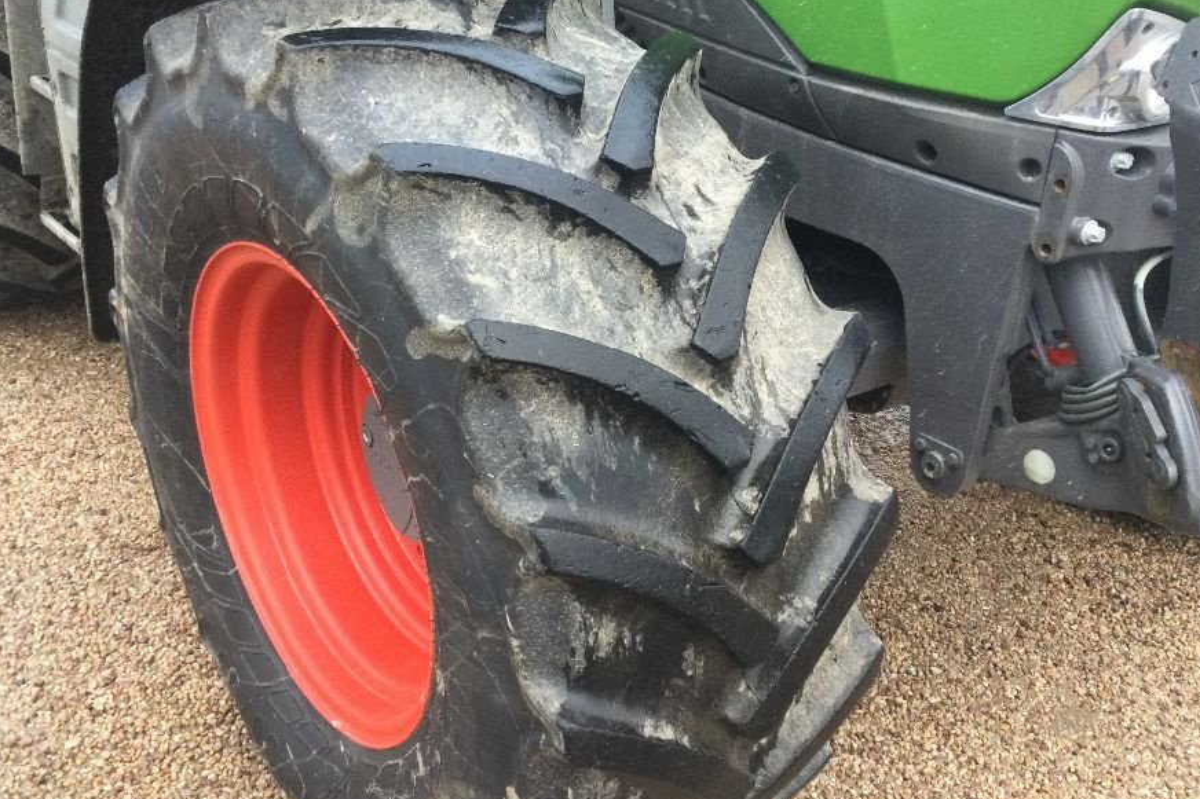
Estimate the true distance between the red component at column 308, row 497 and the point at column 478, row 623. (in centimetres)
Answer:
83
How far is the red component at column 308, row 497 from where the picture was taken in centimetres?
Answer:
271
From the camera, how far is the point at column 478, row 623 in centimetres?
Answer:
193
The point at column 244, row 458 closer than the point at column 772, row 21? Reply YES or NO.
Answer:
NO.
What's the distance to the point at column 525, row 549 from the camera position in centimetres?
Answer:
184
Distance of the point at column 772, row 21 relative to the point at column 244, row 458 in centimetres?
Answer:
100
